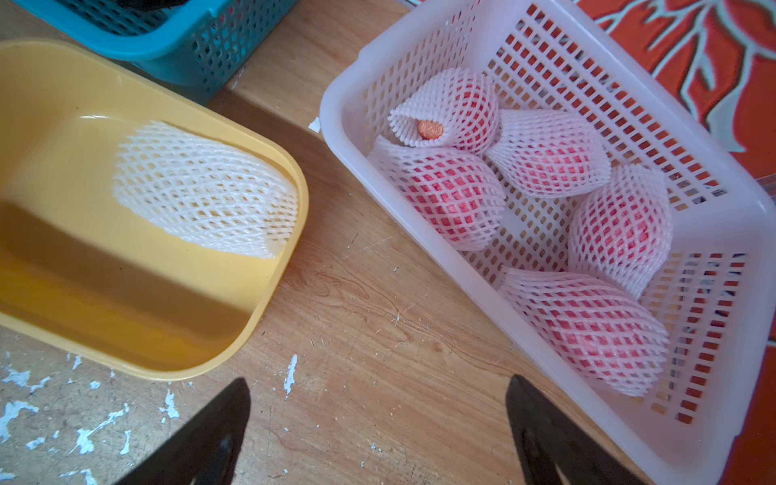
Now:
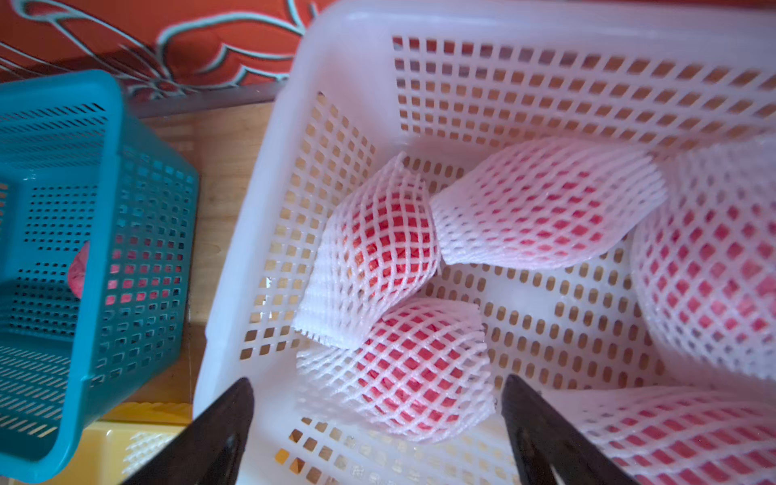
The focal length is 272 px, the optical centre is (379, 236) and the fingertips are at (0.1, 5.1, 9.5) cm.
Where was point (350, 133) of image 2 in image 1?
[466, 40]
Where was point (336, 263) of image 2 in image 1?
[441, 95]
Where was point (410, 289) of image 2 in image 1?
[473, 143]
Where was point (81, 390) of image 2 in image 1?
[202, 17]
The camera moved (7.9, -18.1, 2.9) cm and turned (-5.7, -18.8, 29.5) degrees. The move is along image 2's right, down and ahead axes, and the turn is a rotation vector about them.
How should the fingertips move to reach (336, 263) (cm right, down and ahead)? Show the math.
In image 1: (441, 95)
Lens distortion: small
With the camera's turn undone = (441, 95) rotated by (5.7, 18.8, -29.5) degrees = (446, 5)
Parallax in y = 5 − 263 = -258 px
Pixels from centre = 5 − 236 = -231 px
Depth = (focal length × move down − pixels from centre × move ahead) ÷ parallax = (272 × (-18.1) − (-231) × 2.9) ÷ (-258) = (-4923.2 − (-669.9)) ÷ (-258) = -4253.3 ÷ (-258) = 16.5 cm
Right of the camera = (x − centre x) × depth ÷ focal length = (336 − 379) × 16.5 ÷ 272 = -2.6 cm
Down from the camera = (y − centre y) × depth ÷ focal length = (263 − 236) × 16.5 ÷ 272 = 1.6 cm
From the fingertips = (right, down, depth) − fingertips = (-2.6, 1.6, 16.5) − (0.1, 5.1, 9.5) = (-2.7, -3.5, 7.0) cm
Would the fingertips close on that exact spot? no
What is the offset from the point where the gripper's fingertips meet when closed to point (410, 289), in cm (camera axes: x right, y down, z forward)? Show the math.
In image 1: (473, 143)
Lens distortion: small
With the camera's turn undone = (473, 143) rotated by (5.7, 18.8, -29.5) degrees = (510, 27)
Parallax in y = 27 − 289 = -262 px
Pixels from centre = 27 − 236 = -209 px
Depth = (focal length × move down − pixels from centre × move ahead) ÷ parallax = (272 × (-18.1) − (-209) × 2.9) ÷ (-262) = (-4923.2 − (-606.1)) ÷ (-262) = -4317.1 ÷ (-262) = 16.5 cm
Right of the camera ≈ 1.8 cm
Down from the camera ≈ 3.0 cm
From the fingertips = (right, down, depth) − fingertips = (1.8, 3.0, 16.5) − (0.1, 5.1, 9.5) = (1.7, -2.1, 7.0) cm
Would the fingertips close on that exact spot? no
